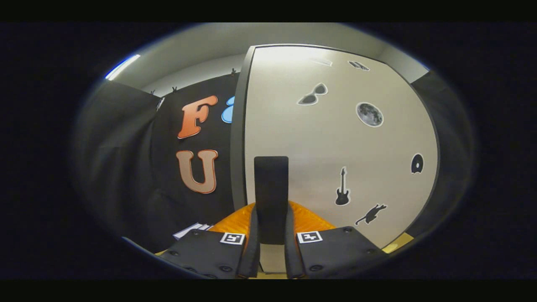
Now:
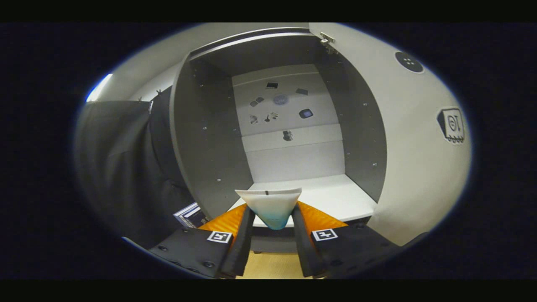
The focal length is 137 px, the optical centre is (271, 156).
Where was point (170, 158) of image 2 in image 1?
[168, 162]
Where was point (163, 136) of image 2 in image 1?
[166, 138]
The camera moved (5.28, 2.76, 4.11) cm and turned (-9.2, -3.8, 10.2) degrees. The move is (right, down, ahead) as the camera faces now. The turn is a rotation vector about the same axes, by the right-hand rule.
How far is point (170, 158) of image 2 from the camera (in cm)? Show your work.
Match in image 1: (168, 162)
Lens distortion: too large to triangulate
Estimated depth ~ 83.0 cm
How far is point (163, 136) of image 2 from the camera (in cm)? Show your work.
Match in image 1: (166, 138)
Lens distortion: too large to triangulate
Estimated depth ~ 80.7 cm
